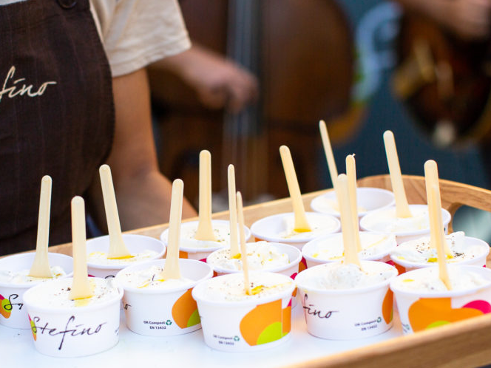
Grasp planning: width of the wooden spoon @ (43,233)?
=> 0.9cm
